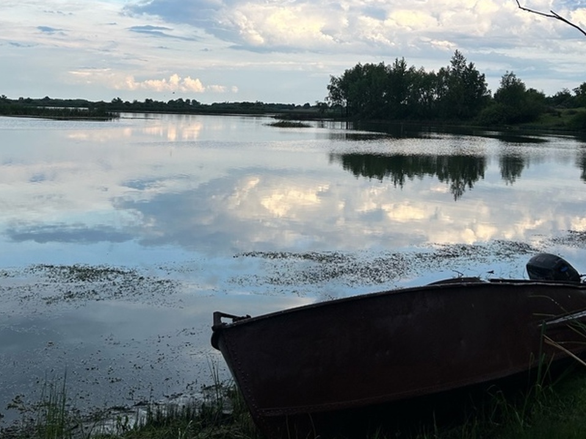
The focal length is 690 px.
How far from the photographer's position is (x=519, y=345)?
5445 millimetres

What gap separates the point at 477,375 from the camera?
5151 millimetres

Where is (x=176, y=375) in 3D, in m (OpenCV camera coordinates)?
(-1.12, 1.49, 6.54)

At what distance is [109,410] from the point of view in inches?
223

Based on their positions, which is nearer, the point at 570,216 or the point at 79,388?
the point at 79,388

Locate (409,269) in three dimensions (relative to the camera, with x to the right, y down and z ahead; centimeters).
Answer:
(181, 78, 1076)

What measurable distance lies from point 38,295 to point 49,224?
486 centimetres

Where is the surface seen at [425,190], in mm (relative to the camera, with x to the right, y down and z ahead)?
(3964, -867, 20808)

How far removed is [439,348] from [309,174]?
1917 cm

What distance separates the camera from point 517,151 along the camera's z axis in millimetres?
40514

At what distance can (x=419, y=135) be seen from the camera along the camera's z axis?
60102 mm

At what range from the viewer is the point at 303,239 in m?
12.8

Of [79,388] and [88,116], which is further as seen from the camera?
[88,116]

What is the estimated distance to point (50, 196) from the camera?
54.9 feet

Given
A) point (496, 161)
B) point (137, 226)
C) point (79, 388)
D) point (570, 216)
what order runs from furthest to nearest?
point (496, 161), point (570, 216), point (137, 226), point (79, 388)

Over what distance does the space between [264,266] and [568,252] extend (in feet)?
18.9

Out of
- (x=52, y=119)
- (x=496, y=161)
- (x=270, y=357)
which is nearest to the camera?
(x=270, y=357)

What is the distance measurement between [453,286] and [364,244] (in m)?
7.58

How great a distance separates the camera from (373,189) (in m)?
20.4

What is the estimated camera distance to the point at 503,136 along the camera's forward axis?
6259cm

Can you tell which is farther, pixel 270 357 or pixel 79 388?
pixel 79 388

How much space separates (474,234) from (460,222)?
1.33 metres

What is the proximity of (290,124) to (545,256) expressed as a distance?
68.1 m
